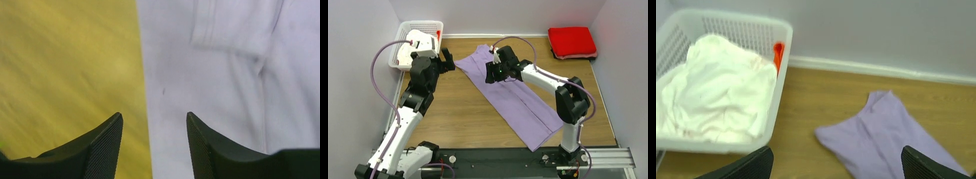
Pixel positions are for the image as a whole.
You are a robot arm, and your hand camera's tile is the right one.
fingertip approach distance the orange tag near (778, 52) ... 36 cm
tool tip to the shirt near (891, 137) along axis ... 24 cm
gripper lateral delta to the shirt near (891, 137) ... 11 cm right
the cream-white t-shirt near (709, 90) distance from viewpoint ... 44 cm
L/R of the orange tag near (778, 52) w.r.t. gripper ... left
